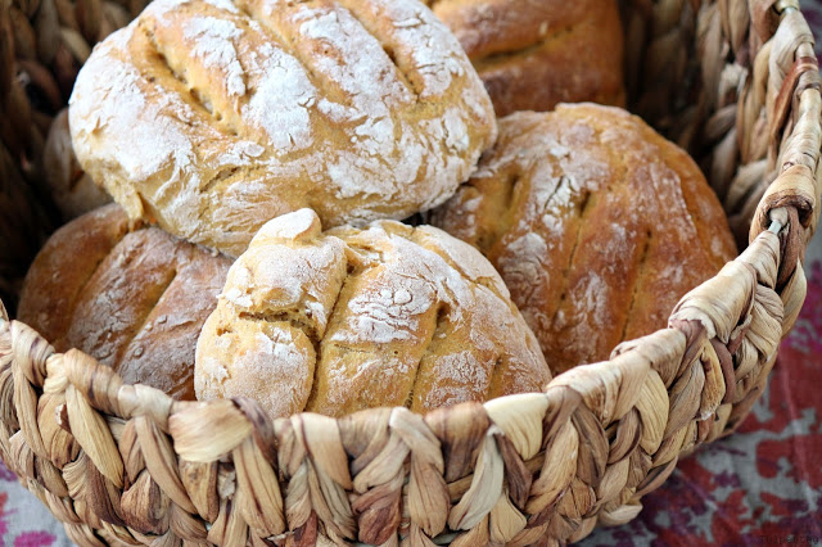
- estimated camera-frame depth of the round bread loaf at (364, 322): 436 millimetres
